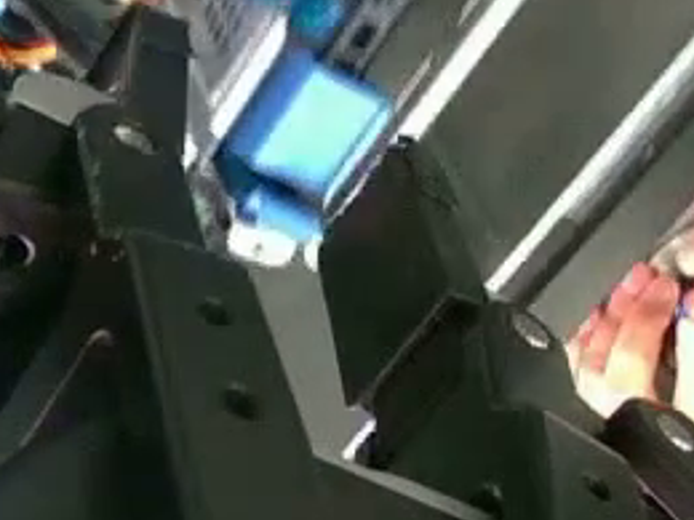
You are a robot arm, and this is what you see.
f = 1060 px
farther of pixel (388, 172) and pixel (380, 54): Pixel (380, 54)
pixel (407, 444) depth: 121 mm
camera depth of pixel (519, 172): 300 mm
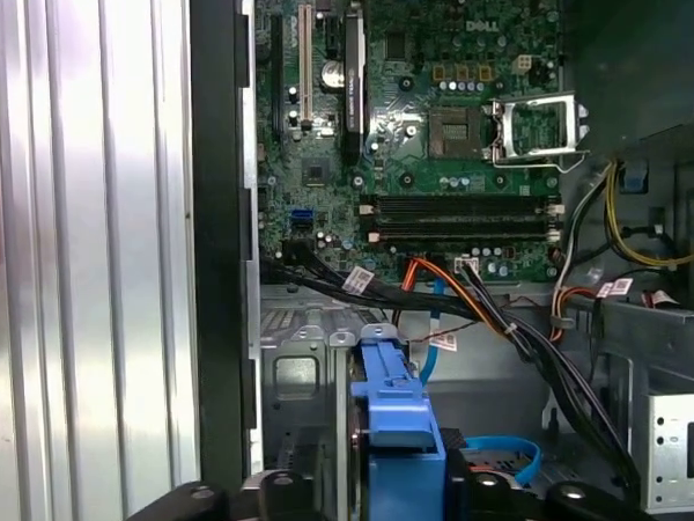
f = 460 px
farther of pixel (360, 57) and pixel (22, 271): Pixel (22, 271)
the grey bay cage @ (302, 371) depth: 370 mm
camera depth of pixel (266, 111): 352 mm
